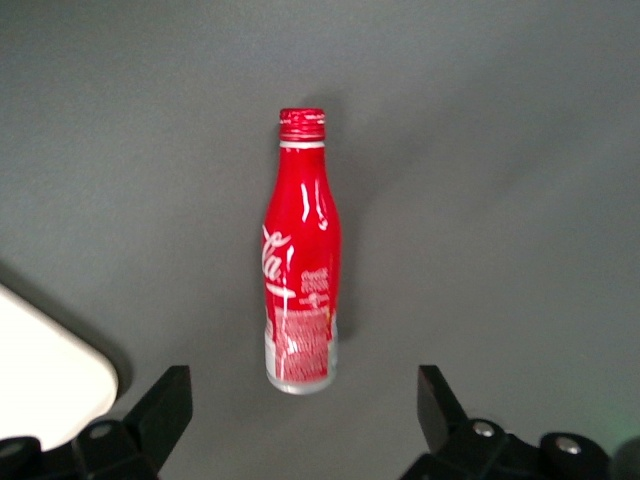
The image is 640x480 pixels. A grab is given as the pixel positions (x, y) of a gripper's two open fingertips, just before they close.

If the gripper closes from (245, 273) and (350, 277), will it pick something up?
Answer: Yes

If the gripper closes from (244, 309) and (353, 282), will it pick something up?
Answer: Yes

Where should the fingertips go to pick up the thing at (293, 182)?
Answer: [[245, 252], [352, 248]]

